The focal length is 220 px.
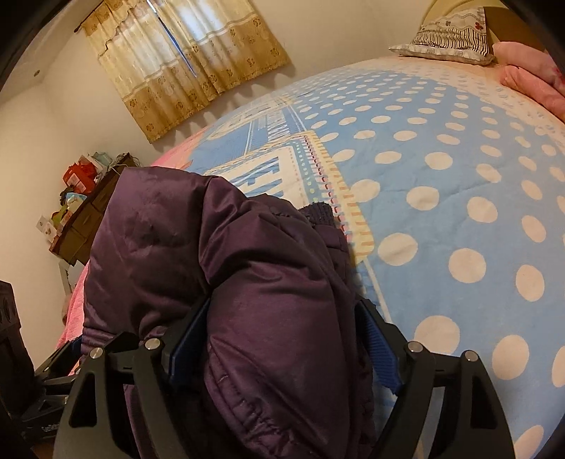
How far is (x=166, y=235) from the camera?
101 mm

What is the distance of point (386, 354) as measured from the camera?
0.226 feet

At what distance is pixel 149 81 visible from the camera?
1.201 metres

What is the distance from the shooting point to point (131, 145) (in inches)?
64.36

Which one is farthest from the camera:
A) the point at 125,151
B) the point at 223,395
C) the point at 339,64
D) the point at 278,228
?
the point at 125,151

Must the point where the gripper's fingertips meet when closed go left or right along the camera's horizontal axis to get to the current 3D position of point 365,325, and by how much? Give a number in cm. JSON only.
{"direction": "right", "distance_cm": 3.7}

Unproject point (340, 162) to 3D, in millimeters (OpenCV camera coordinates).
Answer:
(64, -92, 234)

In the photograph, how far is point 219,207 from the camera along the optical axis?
102mm

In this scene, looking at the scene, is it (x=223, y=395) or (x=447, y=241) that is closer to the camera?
(x=223, y=395)

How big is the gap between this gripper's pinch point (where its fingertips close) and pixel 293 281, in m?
0.050

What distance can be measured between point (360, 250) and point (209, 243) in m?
0.108

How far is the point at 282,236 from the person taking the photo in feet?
0.303

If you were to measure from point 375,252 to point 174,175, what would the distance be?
0.143 m

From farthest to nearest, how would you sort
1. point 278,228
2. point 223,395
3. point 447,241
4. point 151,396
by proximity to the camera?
point 447,241
point 278,228
point 223,395
point 151,396

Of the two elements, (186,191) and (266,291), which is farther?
(186,191)

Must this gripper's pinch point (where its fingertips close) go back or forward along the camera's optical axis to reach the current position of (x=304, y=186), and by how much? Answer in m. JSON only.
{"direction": "forward", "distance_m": 0.104}

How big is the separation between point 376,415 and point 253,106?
0.975 meters

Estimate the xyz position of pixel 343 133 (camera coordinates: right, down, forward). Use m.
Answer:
(0.085, -0.157, 0.279)

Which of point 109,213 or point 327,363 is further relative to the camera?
point 109,213

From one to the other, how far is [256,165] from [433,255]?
282mm

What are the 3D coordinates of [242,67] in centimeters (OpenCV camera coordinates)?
(-33.3, -138.2, 127.9)

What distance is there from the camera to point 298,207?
8.44 inches

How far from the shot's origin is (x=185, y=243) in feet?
0.338

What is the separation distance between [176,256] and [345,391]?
100 mm

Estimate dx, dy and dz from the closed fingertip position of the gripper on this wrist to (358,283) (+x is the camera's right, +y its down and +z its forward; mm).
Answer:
(49, -9, 11)

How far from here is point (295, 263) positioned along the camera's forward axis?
8.9 cm

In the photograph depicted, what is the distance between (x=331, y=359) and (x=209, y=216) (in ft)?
0.272
